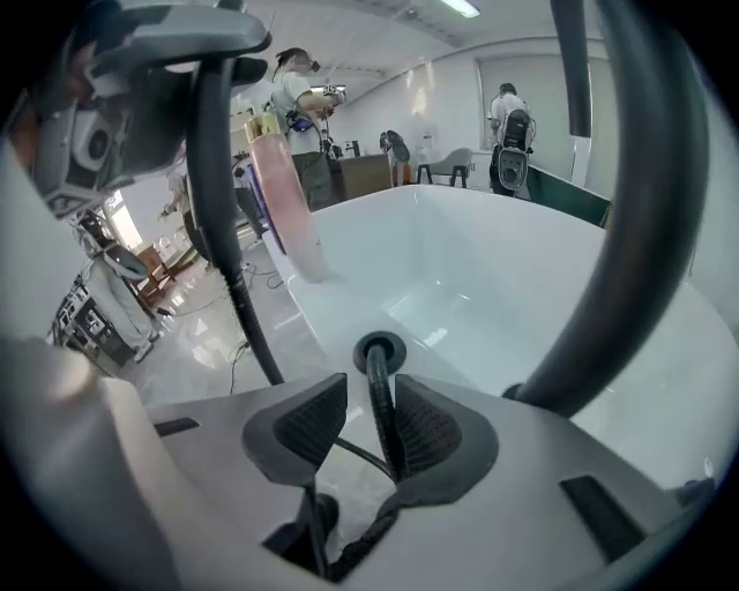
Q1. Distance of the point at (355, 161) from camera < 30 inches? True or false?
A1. false

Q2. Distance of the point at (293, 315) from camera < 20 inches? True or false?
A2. false

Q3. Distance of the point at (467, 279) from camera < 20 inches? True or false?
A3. false

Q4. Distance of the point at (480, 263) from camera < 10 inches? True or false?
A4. false

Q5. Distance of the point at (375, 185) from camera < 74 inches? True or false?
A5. true

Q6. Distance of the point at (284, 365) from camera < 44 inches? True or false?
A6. true

